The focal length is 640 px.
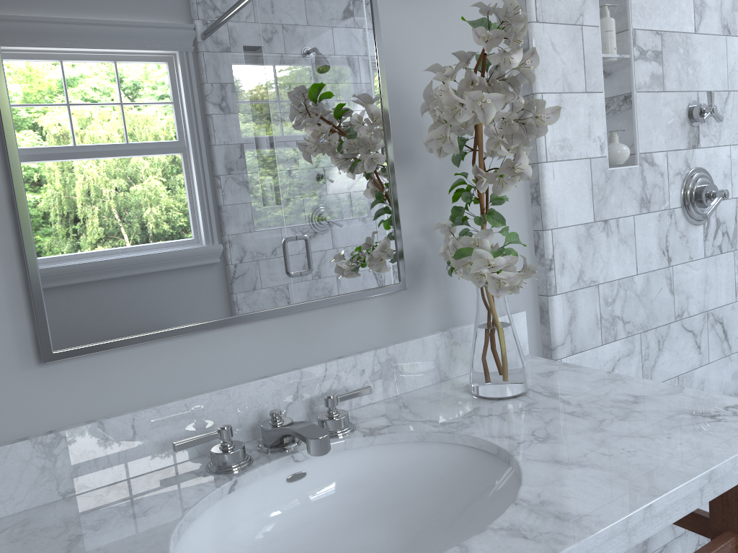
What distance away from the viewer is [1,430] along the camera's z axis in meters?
0.98

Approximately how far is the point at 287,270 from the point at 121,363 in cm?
33

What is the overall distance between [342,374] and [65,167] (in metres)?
0.63

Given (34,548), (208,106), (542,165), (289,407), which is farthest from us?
(542,165)

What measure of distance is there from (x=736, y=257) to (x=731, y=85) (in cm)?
118

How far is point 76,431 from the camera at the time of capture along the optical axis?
1.02 metres

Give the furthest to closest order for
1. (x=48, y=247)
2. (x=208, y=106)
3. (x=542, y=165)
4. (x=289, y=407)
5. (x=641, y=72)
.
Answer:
(x=641, y=72), (x=542, y=165), (x=289, y=407), (x=208, y=106), (x=48, y=247)

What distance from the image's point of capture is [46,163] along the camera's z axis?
976mm

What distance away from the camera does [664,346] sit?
12.6ft

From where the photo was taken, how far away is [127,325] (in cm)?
105

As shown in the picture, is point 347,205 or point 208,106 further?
point 347,205

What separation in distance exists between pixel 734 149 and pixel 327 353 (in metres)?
3.84

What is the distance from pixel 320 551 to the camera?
1037 mm

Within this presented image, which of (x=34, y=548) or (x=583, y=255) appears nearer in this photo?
(x=34, y=548)

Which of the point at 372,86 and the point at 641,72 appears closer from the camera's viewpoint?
the point at 372,86

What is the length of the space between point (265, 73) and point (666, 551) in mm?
3549

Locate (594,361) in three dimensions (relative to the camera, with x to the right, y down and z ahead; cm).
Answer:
(141, 53, 398)

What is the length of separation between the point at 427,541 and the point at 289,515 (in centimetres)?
24

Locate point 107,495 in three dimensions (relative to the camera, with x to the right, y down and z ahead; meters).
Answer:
(-0.41, 0.35, 1.01)

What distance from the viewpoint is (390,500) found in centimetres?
112

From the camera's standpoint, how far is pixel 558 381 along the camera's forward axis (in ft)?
4.37

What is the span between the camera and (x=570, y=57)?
4600mm

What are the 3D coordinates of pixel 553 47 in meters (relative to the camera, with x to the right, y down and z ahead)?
(1.35, -1.67, 4.67)
